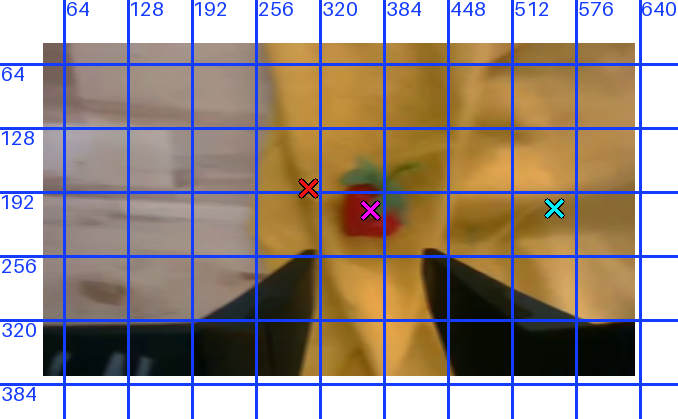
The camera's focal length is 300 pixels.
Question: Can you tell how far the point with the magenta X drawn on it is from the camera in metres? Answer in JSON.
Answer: {"result_m": 0.137}

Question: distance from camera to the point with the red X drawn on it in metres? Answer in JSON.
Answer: {"result_m": 0.155}

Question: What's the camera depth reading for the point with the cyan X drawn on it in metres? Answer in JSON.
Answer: {"result_m": 0.160}

